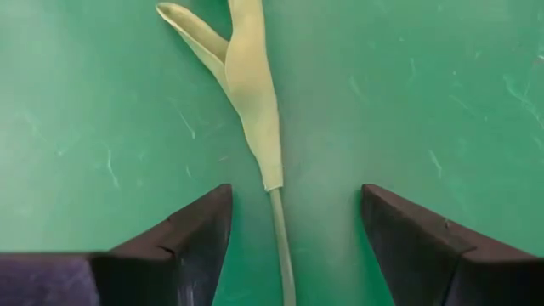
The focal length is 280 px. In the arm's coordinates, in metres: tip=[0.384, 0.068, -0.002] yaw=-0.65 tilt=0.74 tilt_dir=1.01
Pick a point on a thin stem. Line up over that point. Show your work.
Thin stem: pixel (280, 234)
Where the gripper would land: (297, 199)
Gap right in the picture ≈ -0.007 m
Gap up in the picture ≈ -0.014 m
Picture right, in the arm's axes = (cos(yaw), sin(yaw)) = (cos(-0.65), sin(-0.65)) = (0.796, -0.605)
Picture up, in the arm's axes = (-sin(yaw), cos(yaw)) = (0.605, 0.796)
Move = gap right * picture right + gap up * picture up = -0.007 * (0.796, -0.605) + (-0.014) * (0.605, 0.796) = (-0.014, -0.007) m
New position = tip + move = (0.384, 0.068) + (-0.014, -0.007) = (0.370, 0.061) m
Distance to move = sqrt((-0.014)^2 + (-0.007)^2) = 0.016 m
Lined up before the move (within 0.02 m)? 0.016 < 0.02, so yes
